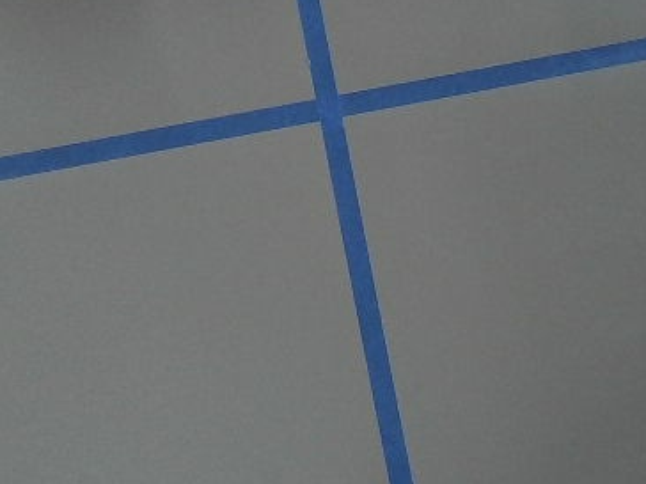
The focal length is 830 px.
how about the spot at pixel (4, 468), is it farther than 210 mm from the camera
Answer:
Yes
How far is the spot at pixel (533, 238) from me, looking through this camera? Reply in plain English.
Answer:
The z-distance from the camera to the spot at pixel (533, 238) is 362 mm.
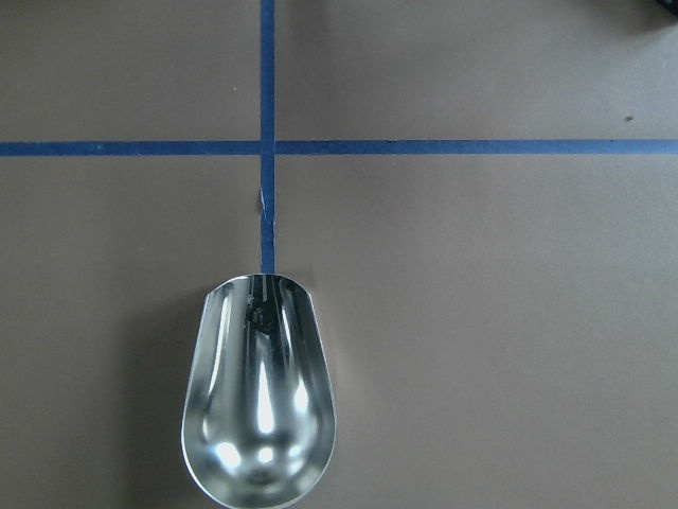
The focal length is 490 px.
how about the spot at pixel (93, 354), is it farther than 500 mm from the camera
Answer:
No
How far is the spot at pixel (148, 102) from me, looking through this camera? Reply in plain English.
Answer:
The z-distance from the camera to the spot at pixel (148, 102) is 346 mm.
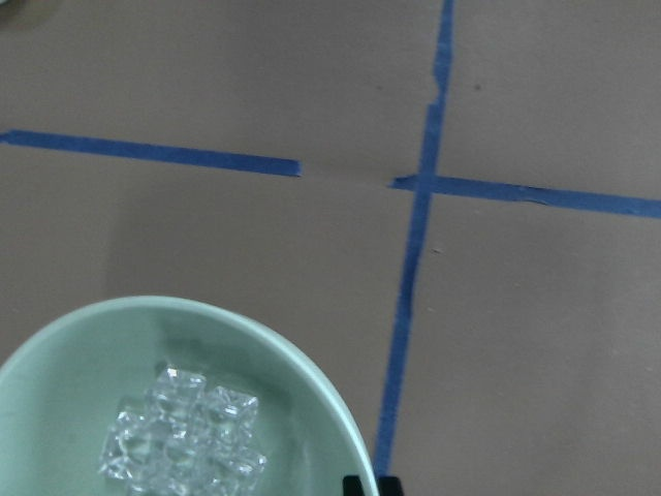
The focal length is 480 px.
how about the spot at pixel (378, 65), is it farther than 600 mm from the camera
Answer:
No
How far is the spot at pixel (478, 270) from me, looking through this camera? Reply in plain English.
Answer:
The z-distance from the camera to the spot at pixel (478, 270) is 266 mm.
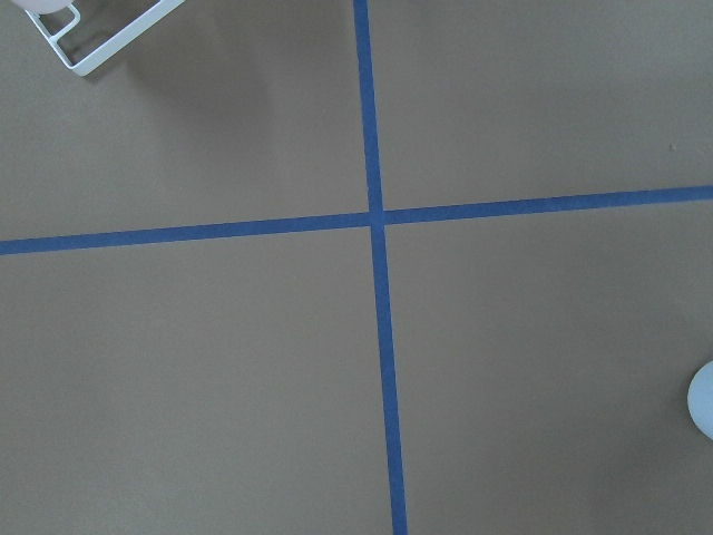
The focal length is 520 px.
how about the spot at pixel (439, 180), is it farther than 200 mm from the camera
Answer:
Yes
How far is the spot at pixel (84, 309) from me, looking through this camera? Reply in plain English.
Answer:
The z-distance from the camera to the spot at pixel (84, 309) is 370 mm.
